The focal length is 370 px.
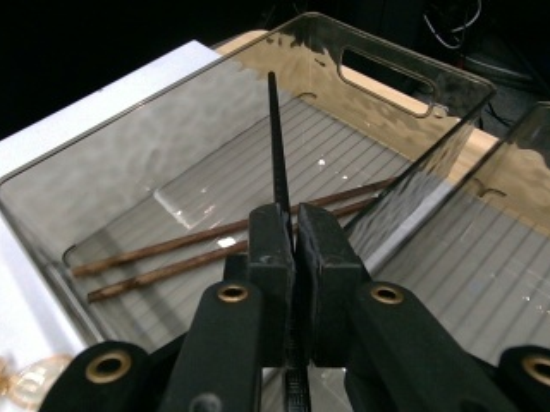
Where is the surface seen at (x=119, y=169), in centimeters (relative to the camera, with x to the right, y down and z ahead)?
(-10.7, -2.5, 25.0)

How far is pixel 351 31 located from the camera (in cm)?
28.5

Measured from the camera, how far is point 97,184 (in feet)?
0.798

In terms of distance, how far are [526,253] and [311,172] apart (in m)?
0.150

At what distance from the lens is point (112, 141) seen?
235mm

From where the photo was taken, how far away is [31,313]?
0.227m

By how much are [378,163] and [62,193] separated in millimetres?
226

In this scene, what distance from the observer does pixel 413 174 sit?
0.198 metres

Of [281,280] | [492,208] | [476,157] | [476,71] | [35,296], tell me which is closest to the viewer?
[281,280]

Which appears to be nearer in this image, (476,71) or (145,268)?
(145,268)

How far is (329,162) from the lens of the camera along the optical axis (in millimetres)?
298

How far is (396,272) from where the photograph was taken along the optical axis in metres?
0.239

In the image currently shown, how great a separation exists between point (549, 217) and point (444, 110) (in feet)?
0.321

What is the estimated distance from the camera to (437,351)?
57 millimetres

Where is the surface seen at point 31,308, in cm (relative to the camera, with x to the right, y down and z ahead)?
(-15.7, 6.6, 22.9)

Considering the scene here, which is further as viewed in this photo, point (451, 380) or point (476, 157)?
point (476, 157)

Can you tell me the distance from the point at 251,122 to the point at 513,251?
21.4cm

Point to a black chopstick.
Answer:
(277, 155)
